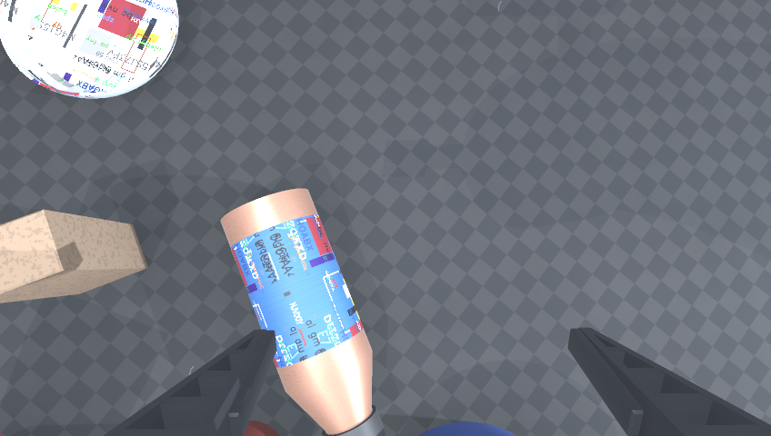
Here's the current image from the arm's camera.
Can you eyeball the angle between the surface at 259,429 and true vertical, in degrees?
~0°
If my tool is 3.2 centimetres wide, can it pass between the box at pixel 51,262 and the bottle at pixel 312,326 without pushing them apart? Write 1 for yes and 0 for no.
1
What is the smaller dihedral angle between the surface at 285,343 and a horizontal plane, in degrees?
~30°
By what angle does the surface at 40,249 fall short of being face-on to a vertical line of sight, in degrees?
~0°
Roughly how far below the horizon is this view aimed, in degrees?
~83°
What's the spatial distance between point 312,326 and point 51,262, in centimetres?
~11.0 centimetres
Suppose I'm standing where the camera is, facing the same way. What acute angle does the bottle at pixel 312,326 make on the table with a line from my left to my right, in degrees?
~68°
